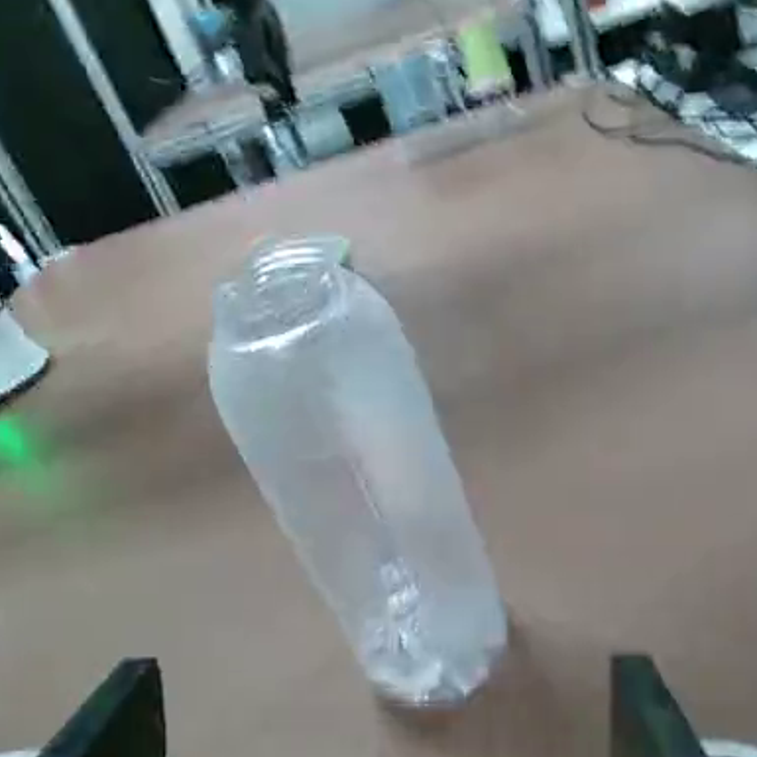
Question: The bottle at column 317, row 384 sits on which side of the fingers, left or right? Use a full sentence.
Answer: To reach the bottle at column 317, row 384, the hand has to go left.

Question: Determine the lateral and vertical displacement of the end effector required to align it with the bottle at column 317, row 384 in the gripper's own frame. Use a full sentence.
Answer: To line the gripper up with the bottle at column 317, row 384 in its own frame, it should move 39 millimeters left and 41 millimeters up.

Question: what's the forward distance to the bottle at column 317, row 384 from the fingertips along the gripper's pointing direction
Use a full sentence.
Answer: In the pointing direction, the distance still to close between the jaws and the bottle at column 317, row 384 is 153 millimeters.

